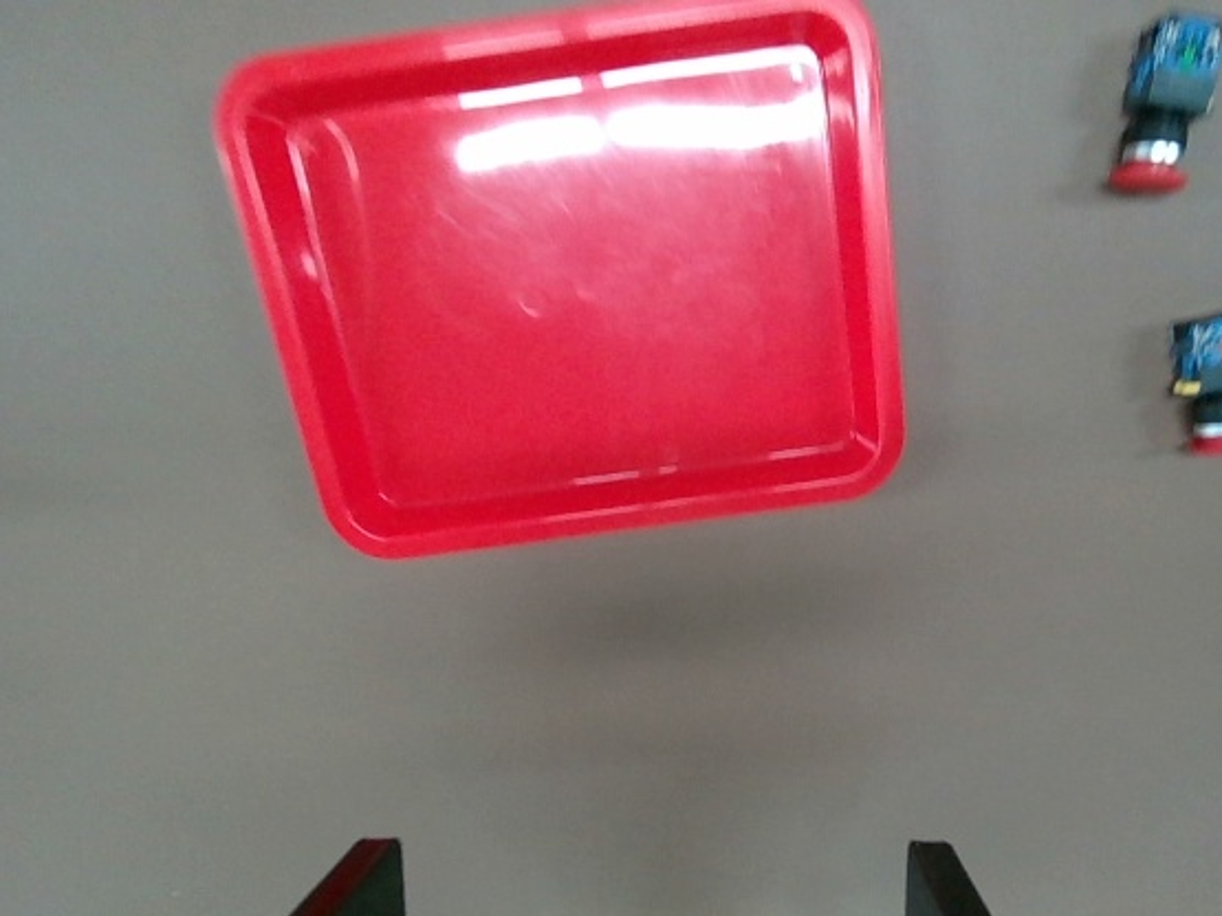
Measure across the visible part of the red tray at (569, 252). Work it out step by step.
Physical span ≈ 32.6 cm
Edges: (269, 312), (889, 231)
Apparent span = sqrt((889 - 269)^2 + (312 - 231)^2) = 625 px
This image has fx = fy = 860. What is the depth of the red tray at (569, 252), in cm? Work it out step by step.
Depth = focal length * physical span / apparent span = 860 * 32.6 / 625 = 44.9 cm
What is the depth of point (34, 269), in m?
0.465
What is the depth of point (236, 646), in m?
0.538
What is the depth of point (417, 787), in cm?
57.3
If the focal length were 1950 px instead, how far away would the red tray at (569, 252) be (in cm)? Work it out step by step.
Depth = focal length * physical span / apparent span = 1950 * 32.6 / 625 = 101.7 cm
